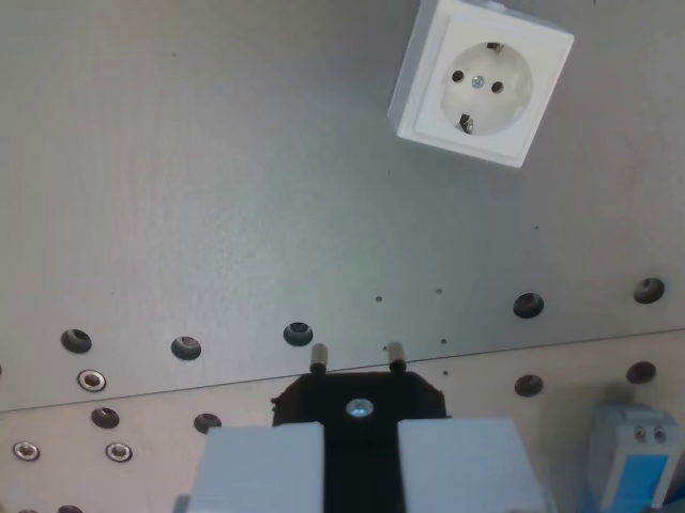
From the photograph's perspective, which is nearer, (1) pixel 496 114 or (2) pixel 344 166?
(1) pixel 496 114

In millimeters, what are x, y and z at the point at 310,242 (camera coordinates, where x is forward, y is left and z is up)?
(371, 19, 16)

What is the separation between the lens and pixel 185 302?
15.34 inches

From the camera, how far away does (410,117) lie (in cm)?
28.9

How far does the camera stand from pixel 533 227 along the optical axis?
367mm

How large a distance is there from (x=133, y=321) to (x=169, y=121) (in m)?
0.128

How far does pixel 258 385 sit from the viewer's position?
1.375 feet

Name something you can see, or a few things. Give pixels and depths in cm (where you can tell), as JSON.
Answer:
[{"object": "white socket", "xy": [482, 82], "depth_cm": 29.7}, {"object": "grey metal plate", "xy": [214, 192], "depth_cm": 35.7}, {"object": "black plug", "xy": [360, 404]}, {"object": "lighter plate", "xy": [96, 428], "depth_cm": 43.8}]

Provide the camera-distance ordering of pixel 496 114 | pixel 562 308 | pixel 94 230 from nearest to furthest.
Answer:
pixel 496 114
pixel 94 230
pixel 562 308

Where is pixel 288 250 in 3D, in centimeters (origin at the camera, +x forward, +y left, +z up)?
(37.3, 3.2, 1.1)

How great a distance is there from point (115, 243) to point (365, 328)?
0.507ft

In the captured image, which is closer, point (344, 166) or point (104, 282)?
point (344, 166)

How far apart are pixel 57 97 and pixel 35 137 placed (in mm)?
26

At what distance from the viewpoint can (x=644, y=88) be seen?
0.333 metres

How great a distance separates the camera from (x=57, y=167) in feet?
1.149

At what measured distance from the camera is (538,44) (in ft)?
0.898

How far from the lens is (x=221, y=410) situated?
429mm

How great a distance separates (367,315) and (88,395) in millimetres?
191
